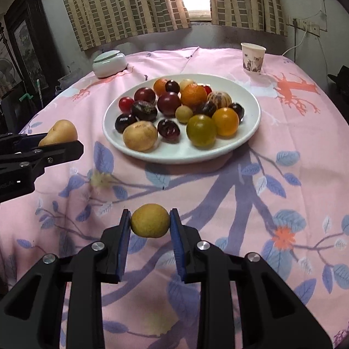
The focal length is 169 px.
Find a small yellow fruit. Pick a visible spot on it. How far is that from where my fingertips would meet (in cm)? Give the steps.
Where the fingertips would meet: at (152, 218), depth ≈ 12.9 cm
Small yellow fruit: at (150, 220), depth ≈ 10.9 cm
Forward = object depth - fingertip depth = 10.9 - 12.9 = -2.0 cm
Right of the fingertips ≈ -0.2 cm
Down from the fingertips ≈ -0.4 cm
Straight-line distance = sqrt(forward^2 + right^2 + down^2) = sqrt((-2.0)^2 + (-0.2)^2 + (-0.4)^2) = 2.0 cm
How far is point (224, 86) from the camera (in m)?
0.273
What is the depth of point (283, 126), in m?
0.200
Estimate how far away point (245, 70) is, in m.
0.353
